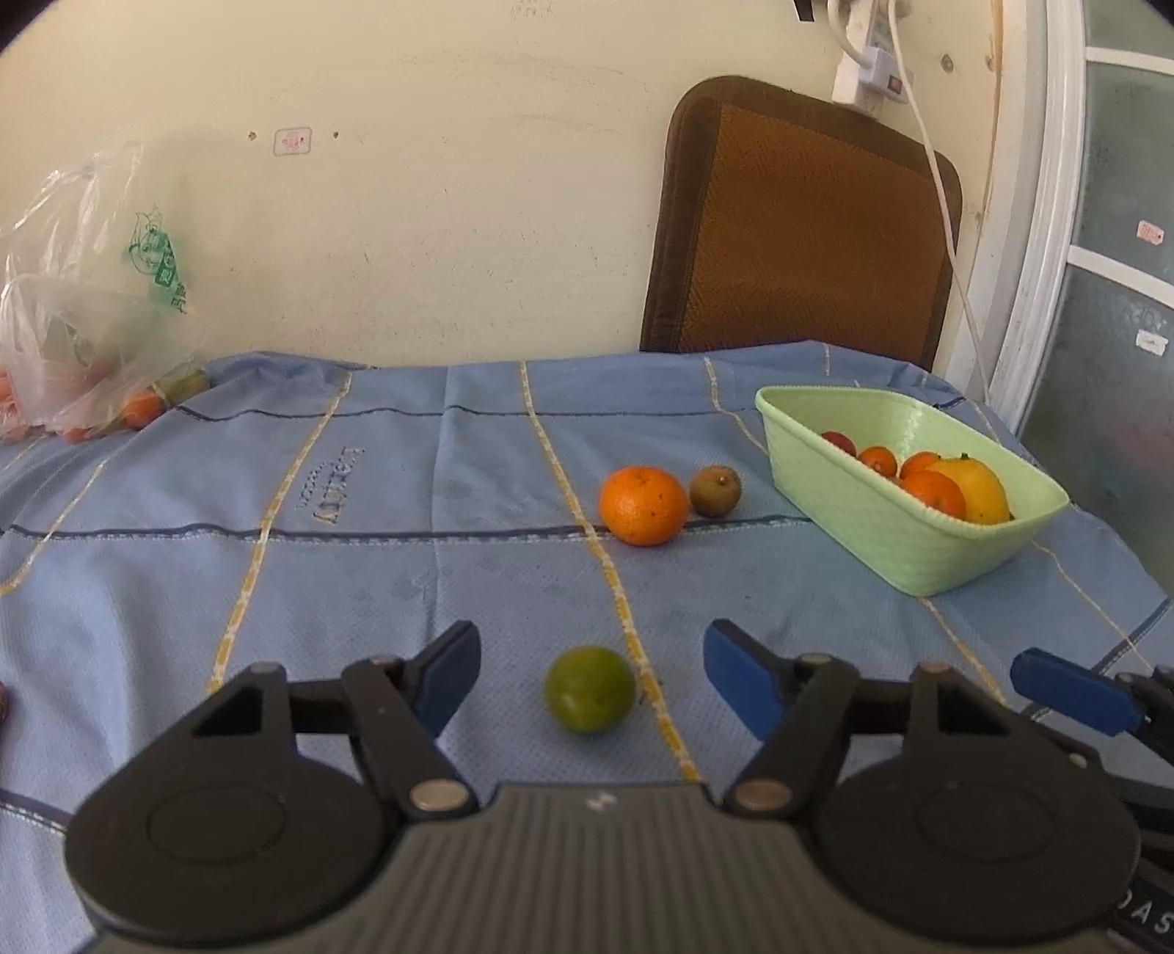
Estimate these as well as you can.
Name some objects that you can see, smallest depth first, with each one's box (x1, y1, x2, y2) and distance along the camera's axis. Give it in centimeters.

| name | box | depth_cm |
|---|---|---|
| green lime | [544, 646, 636, 733] | 15.4 |
| light green plastic basket | [756, 386, 1069, 596] | 21.8 |
| yellow lemon | [926, 454, 1011, 525] | 22.5 |
| brown kiwi | [689, 465, 742, 519] | 27.2 |
| brown chair | [641, 77, 950, 368] | 43.2 |

